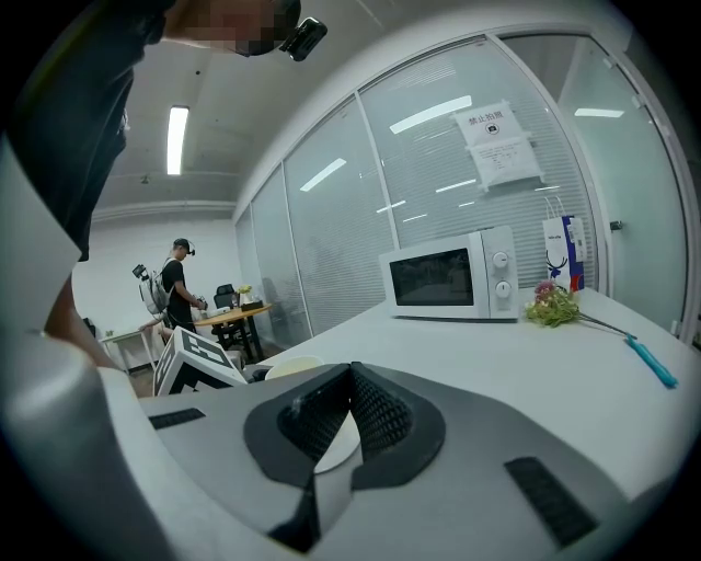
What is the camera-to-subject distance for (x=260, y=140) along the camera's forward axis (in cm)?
185.7

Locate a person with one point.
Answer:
(179,288)

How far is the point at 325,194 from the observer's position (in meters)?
1.228

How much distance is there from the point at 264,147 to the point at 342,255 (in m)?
2.100

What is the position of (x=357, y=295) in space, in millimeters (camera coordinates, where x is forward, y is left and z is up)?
(1198, -48, -103)

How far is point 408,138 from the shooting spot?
76.0cm

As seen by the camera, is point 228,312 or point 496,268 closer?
point 496,268

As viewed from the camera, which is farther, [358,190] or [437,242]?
[358,190]

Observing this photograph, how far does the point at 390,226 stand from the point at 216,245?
3.496m

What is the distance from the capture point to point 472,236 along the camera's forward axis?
1.192ft

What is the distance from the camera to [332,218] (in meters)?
1.227

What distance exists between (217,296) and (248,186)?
1.975m

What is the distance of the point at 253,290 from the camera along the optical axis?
266.1 centimetres

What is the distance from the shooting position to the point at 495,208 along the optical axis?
0.589 meters

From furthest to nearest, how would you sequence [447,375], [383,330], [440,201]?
[440,201], [383,330], [447,375]

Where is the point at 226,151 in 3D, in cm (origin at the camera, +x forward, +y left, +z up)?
(214.0, 229.0, 237.7)

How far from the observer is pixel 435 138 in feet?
2.204

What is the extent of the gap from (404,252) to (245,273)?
3151mm
